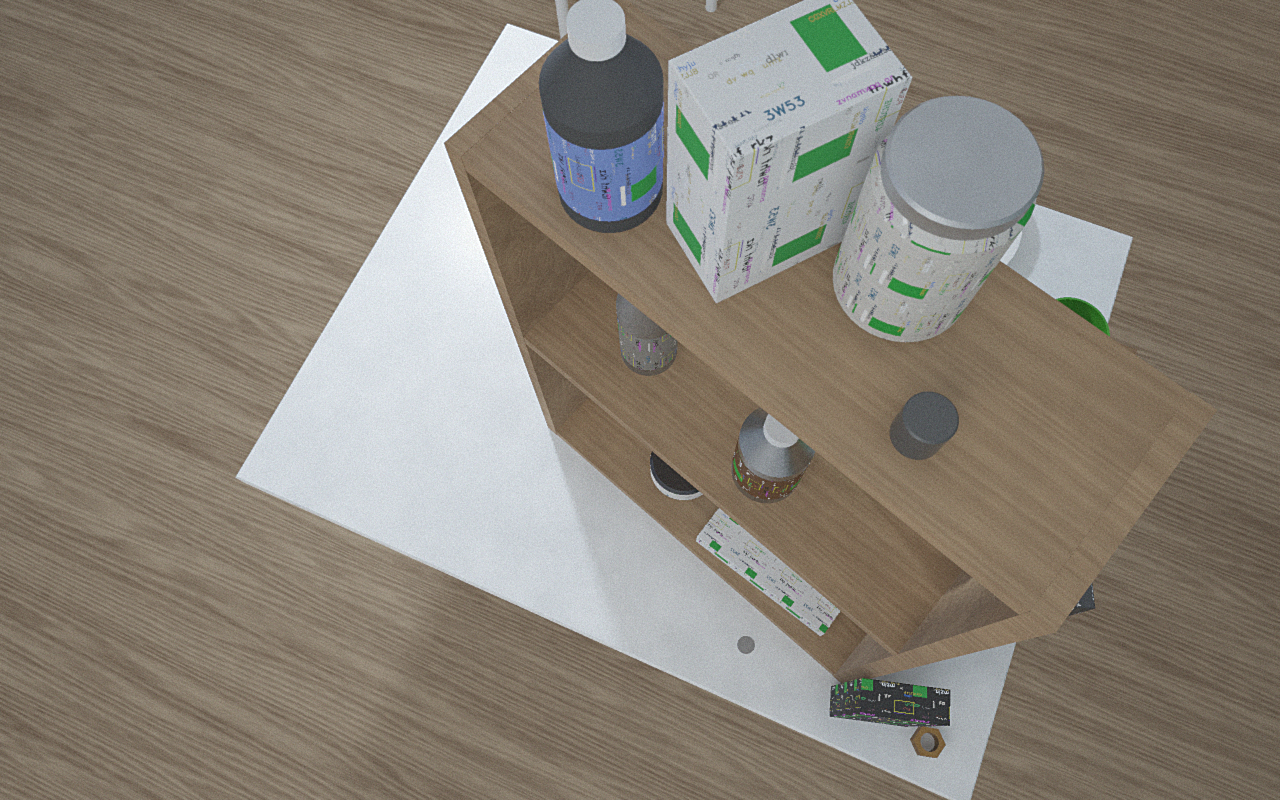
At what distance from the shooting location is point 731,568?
1.122 metres

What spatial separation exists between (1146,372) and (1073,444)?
0.225ft

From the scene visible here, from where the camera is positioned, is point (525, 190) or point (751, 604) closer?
point (525, 190)

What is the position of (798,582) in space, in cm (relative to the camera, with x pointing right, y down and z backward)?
(18.8, 21.6, -108.3)

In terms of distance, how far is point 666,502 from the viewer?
1152 millimetres

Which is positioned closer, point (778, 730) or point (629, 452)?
point (629, 452)

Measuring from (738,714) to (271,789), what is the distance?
885 millimetres

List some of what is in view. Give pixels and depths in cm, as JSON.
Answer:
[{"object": "bottle", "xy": [604, 120], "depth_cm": 49.3}, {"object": "box", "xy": [776, 139], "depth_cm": 43.6}]

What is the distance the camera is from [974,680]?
1087mm

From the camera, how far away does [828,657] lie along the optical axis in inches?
42.66

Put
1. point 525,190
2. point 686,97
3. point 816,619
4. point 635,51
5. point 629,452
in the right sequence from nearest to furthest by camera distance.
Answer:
point 686,97 → point 635,51 → point 525,190 → point 816,619 → point 629,452

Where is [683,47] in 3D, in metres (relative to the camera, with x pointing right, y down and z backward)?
(0.031, -0.250, -0.647)

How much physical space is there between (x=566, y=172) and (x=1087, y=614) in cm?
163.7

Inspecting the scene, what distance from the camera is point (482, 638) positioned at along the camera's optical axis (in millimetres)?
1791

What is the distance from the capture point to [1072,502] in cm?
53.0

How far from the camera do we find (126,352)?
6.617ft

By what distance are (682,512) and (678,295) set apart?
0.604 meters

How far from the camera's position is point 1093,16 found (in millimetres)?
2277
